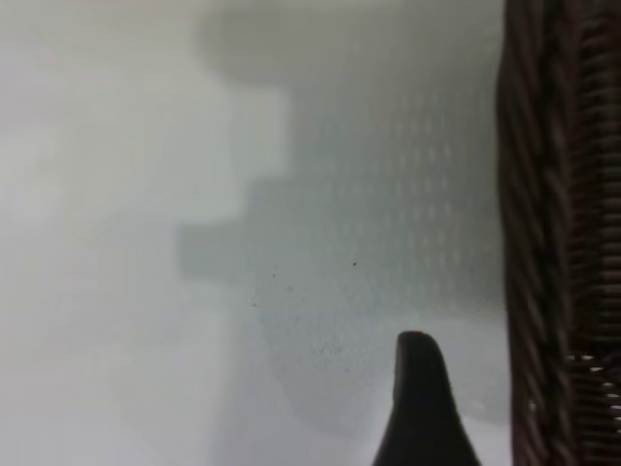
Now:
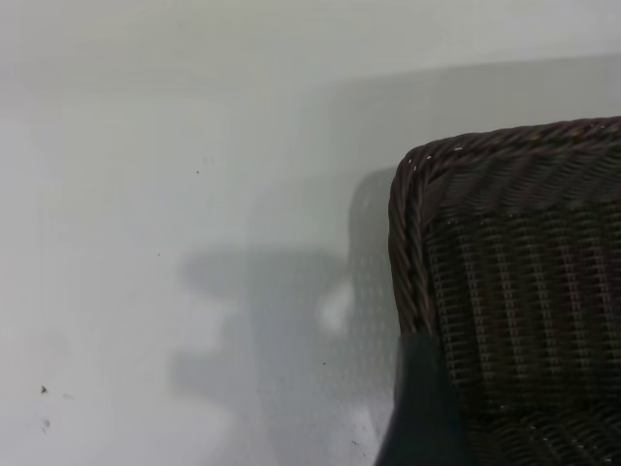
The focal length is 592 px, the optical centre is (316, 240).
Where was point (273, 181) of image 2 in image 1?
out of view
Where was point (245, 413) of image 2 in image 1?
[239, 329]
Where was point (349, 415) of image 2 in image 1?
[390, 331]
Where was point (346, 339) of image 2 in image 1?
[388, 225]
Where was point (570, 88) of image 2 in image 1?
out of view
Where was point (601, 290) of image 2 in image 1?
out of view
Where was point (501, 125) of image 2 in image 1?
out of view
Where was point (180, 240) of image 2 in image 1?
[117, 67]
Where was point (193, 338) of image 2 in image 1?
[154, 225]
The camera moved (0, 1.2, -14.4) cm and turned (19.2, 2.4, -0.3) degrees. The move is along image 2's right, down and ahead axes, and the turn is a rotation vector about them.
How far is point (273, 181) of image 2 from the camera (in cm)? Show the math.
Match in image 1: out of view, so can't triangulate
Depth by eye ≈ 39.2 cm
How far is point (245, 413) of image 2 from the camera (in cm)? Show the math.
Match in image 1: (239, 329)
Lens distortion: small
Corrected for the turn = (239, 329) rotated by (-19.2, -2.4, 0.3) degrees = (202, 552)
Shift in y = 552 - 413 = 139 px
Pixels from centre = 552 - 240 = 312 px
Depth = (focal length · move down - pixels from centre · move ahead) / shift = (592 · 1.2 - 312 · (-14.4)) / 139 = (710.4 - (-4492.8)) / 139 = 5203.2 / 139 = 37.4 cm
